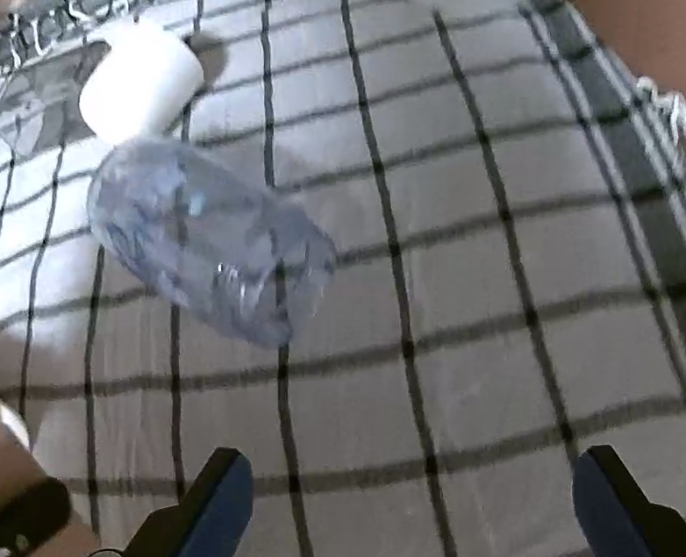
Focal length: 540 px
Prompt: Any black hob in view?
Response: No.

Prompt: Give the pixel coordinates of a checked cloth.
Response: <493, 324>

Prompt: The spot at pixel <507, 477> is how far from the camera?
Response: 0.200 m.

